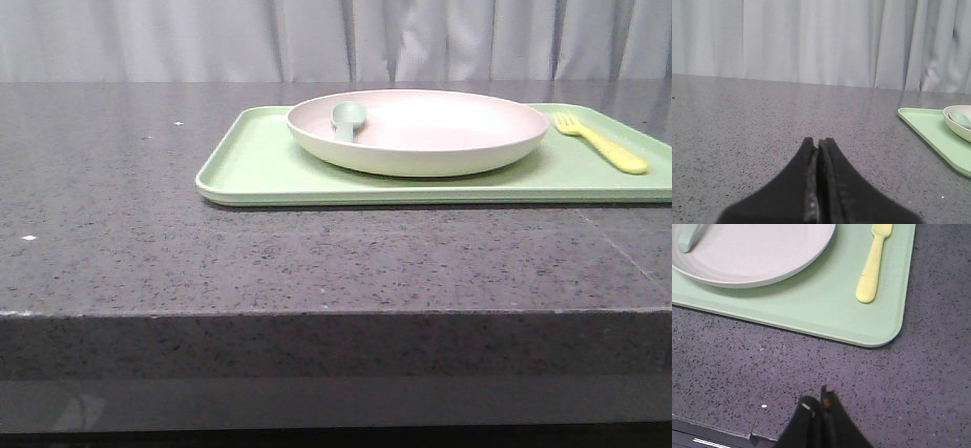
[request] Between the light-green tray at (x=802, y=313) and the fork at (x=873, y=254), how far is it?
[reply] 0.120 m
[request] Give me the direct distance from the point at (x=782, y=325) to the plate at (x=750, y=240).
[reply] 0.146 m
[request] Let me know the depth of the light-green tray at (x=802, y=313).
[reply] 0.340 m
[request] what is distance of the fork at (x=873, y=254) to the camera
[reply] 0.380 m
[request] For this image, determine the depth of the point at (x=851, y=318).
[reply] 0.338 m
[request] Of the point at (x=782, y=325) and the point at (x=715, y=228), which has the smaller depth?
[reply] The point at (x=782, y=325)
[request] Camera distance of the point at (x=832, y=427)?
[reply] 0.087 m
